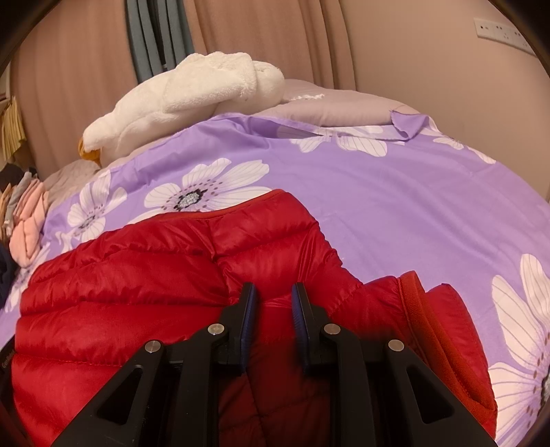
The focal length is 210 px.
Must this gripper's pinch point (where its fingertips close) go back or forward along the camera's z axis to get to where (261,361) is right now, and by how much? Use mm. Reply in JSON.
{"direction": "back", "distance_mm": 41}

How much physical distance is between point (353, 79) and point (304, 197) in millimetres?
1217

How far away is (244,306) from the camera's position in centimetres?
9.4

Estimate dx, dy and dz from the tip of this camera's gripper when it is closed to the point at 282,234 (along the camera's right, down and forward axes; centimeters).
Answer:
(0.4, -3.9, 0.8)

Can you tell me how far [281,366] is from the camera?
84 mm

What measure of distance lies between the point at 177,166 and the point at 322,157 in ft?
0.82

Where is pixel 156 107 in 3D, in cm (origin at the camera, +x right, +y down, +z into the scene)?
(-24.2, -26.8, 32.6)

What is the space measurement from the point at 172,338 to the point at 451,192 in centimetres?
27.4

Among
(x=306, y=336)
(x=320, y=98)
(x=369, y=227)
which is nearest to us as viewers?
(x=306, y=336)

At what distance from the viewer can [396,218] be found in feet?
0.52

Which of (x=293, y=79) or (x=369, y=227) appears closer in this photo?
(x=369, y=227)

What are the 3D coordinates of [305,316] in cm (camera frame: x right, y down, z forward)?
(1.3, 3.3, 8.6)

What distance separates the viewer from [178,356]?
2.48 inches

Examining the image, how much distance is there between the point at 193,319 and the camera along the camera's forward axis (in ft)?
0.35

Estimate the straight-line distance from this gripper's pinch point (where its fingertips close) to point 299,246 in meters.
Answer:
0.04

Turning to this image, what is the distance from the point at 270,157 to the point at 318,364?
299mm

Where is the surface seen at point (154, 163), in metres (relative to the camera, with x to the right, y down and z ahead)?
(-0.220, -0.137, 0.327)

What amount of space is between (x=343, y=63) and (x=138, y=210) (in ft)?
4.11

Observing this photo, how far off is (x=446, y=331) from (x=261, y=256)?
0.12 meters

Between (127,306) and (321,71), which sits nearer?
(127,306)

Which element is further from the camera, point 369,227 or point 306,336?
point 369,227

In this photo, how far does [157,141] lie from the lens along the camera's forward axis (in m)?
0.37

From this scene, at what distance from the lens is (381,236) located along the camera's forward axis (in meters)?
0.15

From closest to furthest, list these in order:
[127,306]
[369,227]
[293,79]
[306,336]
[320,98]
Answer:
[306,336] < [127,306] < [369,227] < [320,98] < [293,79]

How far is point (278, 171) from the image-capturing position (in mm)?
267

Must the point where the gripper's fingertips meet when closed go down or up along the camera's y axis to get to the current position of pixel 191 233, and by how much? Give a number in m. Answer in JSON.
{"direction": "up", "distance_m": 0.040}

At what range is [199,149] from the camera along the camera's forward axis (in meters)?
0.34
